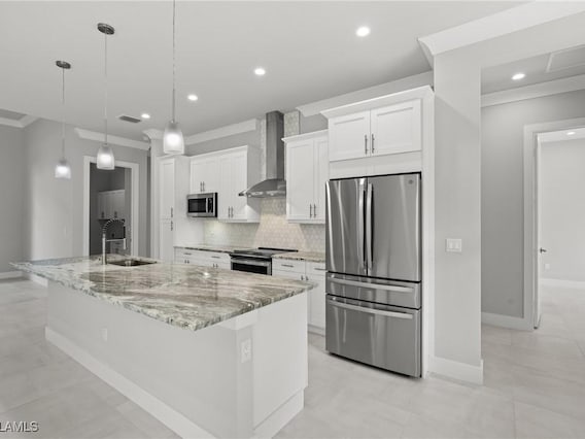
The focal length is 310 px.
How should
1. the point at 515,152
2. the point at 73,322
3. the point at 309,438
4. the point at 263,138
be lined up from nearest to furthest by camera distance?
the point at 309,438
the point at 73,322
the point at 515,152
the point at 263,138

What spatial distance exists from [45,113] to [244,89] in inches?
133

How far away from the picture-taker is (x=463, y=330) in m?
2.65

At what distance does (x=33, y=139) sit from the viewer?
6.56 m

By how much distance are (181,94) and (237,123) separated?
134cm

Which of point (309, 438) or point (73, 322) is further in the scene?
point (73, 322)

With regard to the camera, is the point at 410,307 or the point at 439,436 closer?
the point at 439,436

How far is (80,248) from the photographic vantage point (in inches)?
230

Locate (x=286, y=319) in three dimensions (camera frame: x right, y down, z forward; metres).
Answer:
(-0.04, 0.67, 2.11)

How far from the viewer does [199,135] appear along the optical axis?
598 cm

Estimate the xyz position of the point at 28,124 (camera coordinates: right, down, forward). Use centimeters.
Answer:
(-556, -201, 668)

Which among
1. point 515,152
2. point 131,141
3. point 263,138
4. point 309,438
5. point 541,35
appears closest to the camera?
point 309,438

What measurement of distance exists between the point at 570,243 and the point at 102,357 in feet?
25.2

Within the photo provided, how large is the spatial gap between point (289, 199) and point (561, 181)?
5.49m

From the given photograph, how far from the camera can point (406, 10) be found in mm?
2423

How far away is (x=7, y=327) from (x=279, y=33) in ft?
15.3

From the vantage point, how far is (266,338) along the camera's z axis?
194 cm

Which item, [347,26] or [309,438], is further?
[347,26]

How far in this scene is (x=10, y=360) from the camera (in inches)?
119

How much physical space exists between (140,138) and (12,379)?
16.0 feet

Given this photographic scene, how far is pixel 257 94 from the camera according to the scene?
13.3 ft

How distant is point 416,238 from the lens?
2644 mm

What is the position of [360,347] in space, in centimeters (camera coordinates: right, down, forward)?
(64, 119, 290)
